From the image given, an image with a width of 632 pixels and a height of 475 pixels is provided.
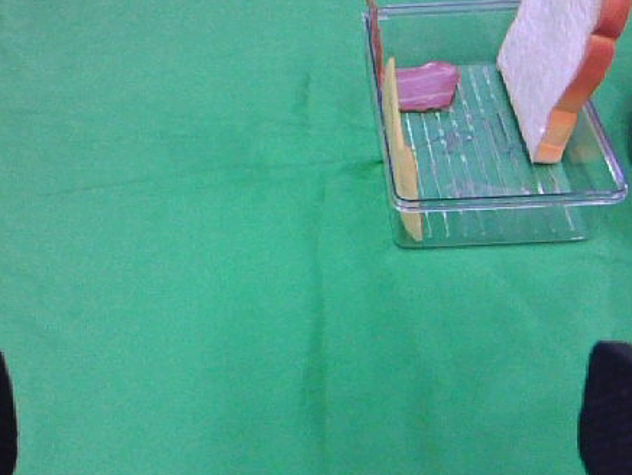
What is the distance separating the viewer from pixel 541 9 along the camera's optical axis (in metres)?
0.467

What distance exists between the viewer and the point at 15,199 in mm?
467

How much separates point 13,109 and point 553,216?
38.3 centimetres

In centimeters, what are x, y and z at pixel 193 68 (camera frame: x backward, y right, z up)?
(-54.7, -9.5, 13.1)

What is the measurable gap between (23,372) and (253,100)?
0.248 meters

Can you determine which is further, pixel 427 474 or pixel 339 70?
pixel 339 70

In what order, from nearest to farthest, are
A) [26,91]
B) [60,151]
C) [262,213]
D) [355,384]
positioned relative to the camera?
1. [355,384]
2. [262,213]
3. [60,151]
4. [26,91]

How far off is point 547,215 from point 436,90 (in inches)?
5.66

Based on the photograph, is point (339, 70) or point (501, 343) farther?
point (339, 70)

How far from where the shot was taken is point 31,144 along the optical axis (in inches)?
19.60

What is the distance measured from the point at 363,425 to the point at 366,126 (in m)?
0.221

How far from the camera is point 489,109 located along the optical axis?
517 mm

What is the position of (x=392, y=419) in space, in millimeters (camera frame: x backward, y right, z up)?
(-376, 40, -94)

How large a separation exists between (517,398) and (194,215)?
0.729 feet

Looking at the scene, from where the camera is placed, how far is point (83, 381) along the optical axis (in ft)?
1.276

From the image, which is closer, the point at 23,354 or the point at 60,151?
the point at 23,354

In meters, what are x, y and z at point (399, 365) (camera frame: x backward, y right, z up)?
(-0.394, 0.046, -0.070)

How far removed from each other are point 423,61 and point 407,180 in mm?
160

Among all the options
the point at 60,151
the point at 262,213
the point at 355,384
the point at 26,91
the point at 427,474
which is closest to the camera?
the point at 427,474

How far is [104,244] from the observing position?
44.5cm

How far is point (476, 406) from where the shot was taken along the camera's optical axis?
0.380 meters

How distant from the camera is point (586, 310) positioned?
1.360 feet

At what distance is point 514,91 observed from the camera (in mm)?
508
